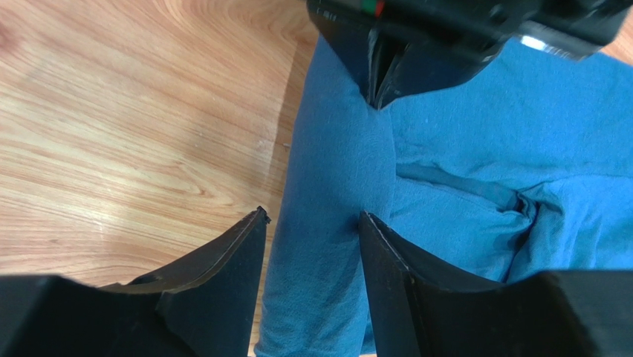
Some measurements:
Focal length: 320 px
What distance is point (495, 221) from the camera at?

219 millimetres

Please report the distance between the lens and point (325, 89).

148 millimetres

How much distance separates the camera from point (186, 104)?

151 millimetres

